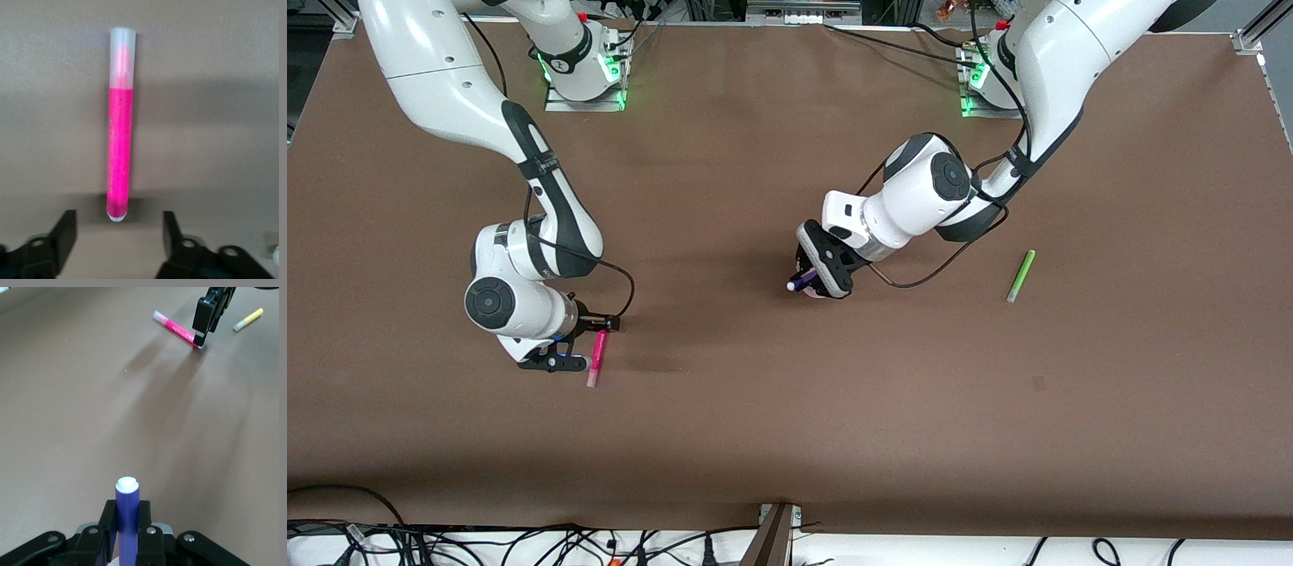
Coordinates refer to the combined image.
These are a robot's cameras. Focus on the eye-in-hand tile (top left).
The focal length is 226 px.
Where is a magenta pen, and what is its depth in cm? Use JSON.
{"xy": [120, 127], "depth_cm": 14.8}
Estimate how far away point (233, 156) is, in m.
0.166
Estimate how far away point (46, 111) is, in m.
0.159
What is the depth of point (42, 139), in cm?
16.4
